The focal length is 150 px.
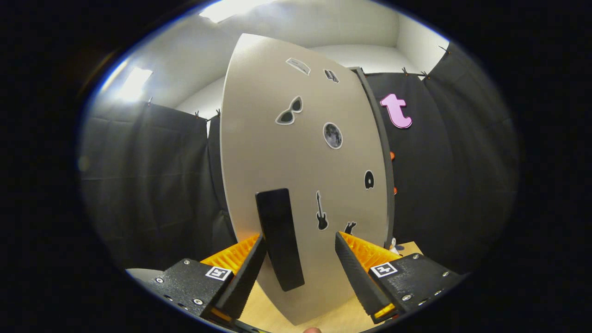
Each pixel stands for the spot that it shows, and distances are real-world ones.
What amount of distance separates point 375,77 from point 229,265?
1174mm

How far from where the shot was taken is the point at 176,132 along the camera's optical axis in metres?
0.795

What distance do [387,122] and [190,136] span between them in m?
1.360

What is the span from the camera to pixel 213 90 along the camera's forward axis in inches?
49.31

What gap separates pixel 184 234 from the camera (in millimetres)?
708

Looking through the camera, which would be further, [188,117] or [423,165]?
[188,117]

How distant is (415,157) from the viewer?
0.688 m

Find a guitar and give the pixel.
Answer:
(321, 214)

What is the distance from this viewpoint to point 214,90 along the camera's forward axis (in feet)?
4.085

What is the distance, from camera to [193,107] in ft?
4.706

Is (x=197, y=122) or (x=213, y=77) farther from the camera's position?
(x=213, y=77)

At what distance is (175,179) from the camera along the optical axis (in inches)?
29.90

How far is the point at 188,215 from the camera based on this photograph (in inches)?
30.70

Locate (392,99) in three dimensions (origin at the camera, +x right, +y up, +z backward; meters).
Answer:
(0.578, 0.524, -0.705)

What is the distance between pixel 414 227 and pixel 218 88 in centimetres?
222.1

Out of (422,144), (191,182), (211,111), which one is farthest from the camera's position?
(211,111)

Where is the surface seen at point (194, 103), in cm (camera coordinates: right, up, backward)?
(-140.0, 105.4, -144.0)

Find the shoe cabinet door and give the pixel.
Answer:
[296, 152]

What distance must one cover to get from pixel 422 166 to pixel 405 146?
173mm

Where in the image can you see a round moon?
[333, 135]
